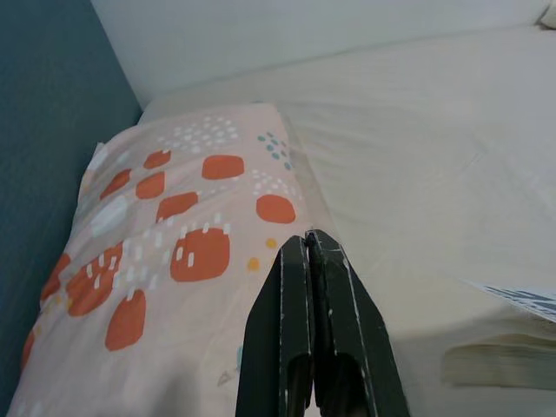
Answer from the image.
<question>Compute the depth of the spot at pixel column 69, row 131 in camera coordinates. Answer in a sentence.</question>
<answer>The depth is 23.2in.</answer>
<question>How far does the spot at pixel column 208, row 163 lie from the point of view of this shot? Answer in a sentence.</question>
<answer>I'd say 20.0in.</answer>
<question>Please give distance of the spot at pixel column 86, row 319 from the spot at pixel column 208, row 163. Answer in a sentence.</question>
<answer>I'd say 9.8in.</answer>
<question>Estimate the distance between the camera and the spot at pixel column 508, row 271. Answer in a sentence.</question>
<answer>It's roughly 17.2in from the lens.</answer>
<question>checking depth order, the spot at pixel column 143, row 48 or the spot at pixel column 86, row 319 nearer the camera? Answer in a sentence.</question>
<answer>The spot at pixel column 86, row 319 is the nearer one.</answer>
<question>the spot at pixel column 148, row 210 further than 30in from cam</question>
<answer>No</answer>
